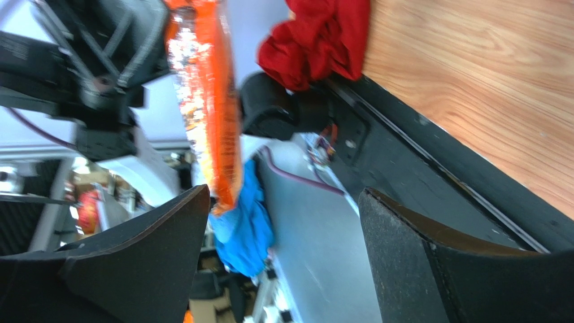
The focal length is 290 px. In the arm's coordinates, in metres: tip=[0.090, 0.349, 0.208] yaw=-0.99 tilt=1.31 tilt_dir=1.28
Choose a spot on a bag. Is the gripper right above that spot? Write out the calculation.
Bag: at (206, 101)
Going straight down, the gripper lands at: (518, 175)
Offset right in the image ≈ -0.020 m
Offset up in the image ≈ 0.049 m
Image right, in the arm's axes = (cos(yaw), sin(yaw)) = (cos(-0.99), sin(-0.99)) = (0.549, -0.836)
Image up, in the arm's axes = (-sin(yaw), cos(yaw)) = (0.836, 0.549)
Move = offset right × image right + offset up × image up = -0.020 × (0.549, -0.836) + 0.049 × (0.836, 0.549) = (0.030, 0.044) m
Target = tip + move = (0.090, 0.349) + (0.030, 0.044) = (0.120, 0.393) m
Distance to move = √(0.030² + 0.044²) = 0.053 m
Lined up (within 0.02 m)? 0.053 ≥ 0.02, so no
